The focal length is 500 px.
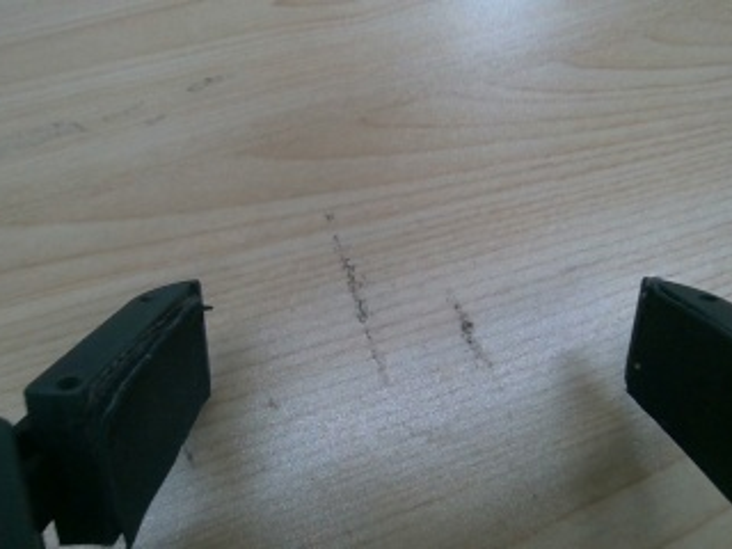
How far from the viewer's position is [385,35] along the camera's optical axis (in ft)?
0.491

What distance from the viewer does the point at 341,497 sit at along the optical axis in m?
0.095

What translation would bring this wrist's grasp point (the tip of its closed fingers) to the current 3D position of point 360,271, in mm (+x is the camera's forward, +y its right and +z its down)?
(3, -10, -8)

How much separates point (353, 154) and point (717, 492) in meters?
0.109

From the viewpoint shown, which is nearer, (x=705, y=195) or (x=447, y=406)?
(x=447, y=406)

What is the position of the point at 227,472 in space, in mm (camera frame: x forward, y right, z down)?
(97, -27, 39)

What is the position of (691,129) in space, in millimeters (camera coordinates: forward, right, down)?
(134, 89, -40)

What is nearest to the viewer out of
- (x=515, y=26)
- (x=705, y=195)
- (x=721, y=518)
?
(x=721, y=518)

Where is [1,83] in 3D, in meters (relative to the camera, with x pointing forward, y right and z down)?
(0.142, -0.105, -0.055)

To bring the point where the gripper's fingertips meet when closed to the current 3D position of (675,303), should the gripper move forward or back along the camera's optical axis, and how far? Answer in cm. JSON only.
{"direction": "back", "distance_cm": 3.6}

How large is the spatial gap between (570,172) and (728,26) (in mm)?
80

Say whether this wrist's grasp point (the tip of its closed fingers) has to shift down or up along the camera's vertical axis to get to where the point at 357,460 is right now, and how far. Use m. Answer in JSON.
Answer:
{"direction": "down", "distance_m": 0.029}

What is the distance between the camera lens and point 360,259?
4.62 inches

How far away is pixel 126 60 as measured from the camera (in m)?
0.146

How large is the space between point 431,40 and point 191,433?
126 mm

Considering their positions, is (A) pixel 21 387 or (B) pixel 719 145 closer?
(A) pixel 21 387

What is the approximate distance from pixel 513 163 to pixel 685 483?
81 mm

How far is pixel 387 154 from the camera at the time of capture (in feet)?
0.428

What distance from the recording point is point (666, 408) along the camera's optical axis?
0.267 feet

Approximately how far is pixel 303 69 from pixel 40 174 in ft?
0.250

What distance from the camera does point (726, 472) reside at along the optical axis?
0.234 ft

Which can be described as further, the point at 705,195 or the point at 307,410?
the point at 705,195

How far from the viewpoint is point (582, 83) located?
0.464 ft

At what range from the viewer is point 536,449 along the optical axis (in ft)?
0.326

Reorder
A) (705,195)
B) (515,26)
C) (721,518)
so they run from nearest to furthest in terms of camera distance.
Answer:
(721,518) → (705,195) → (515,26)

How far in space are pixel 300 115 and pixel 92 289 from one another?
69mm

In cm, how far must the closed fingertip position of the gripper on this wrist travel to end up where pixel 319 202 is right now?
3.5
